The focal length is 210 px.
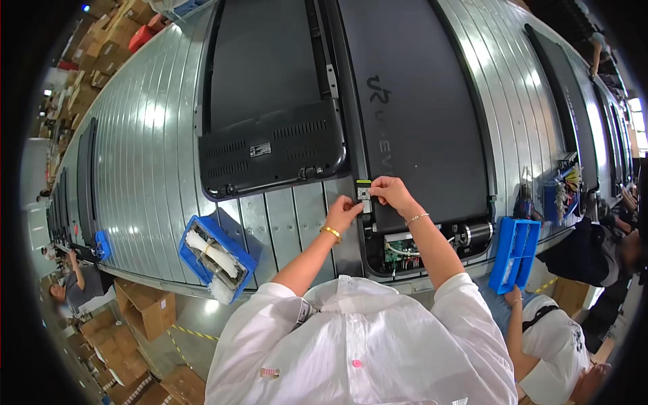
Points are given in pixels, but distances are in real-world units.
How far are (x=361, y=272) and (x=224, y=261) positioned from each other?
46.4cm

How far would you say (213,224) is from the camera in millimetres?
639

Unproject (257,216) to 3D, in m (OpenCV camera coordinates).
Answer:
(-0.274, 0.043, 0.674)

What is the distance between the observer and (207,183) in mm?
568

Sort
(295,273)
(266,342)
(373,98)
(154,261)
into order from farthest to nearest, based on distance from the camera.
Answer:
(154,261) → (373,98) → (295,273) → (266,342)

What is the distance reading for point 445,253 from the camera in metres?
0.382

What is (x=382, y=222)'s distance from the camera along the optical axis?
0.569 meters

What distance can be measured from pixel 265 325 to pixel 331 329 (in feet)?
0.327

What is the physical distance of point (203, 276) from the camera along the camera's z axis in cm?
61.2

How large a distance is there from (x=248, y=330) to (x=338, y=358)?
5.18 inches

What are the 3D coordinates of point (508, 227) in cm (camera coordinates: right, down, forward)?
(64.8, 9.0, 58.8)

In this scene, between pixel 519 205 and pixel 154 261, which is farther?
pixel 154 261

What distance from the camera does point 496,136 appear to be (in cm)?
60.4

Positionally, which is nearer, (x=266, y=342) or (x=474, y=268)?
(x=266, y=342)

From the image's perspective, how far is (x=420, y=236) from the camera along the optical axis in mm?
437

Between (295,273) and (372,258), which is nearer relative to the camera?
(295,273)

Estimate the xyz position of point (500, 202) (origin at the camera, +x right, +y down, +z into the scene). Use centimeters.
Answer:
(63.8, -0.4, 63.2)

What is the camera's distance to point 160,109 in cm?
66.3

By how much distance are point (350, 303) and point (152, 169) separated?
40.46 inches

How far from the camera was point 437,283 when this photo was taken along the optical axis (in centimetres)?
38.1

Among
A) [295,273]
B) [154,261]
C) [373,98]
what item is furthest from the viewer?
[154,261]

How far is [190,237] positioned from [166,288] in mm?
518

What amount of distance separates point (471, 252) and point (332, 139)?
0.610 metres
